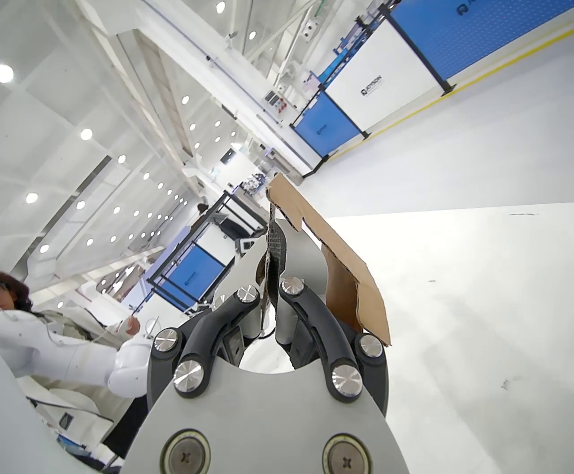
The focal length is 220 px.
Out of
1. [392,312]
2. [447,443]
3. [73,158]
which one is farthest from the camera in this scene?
[73,158]

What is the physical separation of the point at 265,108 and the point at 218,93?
2.867 ft

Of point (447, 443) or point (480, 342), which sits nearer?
point (447, 443)

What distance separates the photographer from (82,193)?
430.4 centimetres

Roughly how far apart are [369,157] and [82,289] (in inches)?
260.68

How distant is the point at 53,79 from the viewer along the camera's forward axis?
2.628 m

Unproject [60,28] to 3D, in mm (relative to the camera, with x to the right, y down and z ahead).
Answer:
(-2673, -2523, 2303)

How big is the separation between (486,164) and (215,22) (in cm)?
511.0

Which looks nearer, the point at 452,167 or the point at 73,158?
the point at 452,167

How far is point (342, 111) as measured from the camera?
11.159ft

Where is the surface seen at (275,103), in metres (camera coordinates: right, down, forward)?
(-0.029, -2.425, 4.020)

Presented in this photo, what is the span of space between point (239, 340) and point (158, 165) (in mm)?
6741

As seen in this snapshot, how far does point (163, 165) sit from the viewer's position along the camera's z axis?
227.85 inches

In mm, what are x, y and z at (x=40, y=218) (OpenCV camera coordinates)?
(-4406, -235, 3795)

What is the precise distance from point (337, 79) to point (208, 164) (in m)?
3.889

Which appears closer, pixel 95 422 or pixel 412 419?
pixel 412 419

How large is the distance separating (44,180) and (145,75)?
253.5cm

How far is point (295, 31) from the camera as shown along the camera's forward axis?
4.484 meters

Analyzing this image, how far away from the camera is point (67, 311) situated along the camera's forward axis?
797 millimetres

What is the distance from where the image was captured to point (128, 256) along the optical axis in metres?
5.722

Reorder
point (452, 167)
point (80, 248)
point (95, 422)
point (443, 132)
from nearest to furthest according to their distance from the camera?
1. point (95, 422)
2. point (452, 167)
3. point (443, 132)
4. point (80, 248)

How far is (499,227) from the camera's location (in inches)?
10.85

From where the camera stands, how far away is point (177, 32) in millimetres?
3072
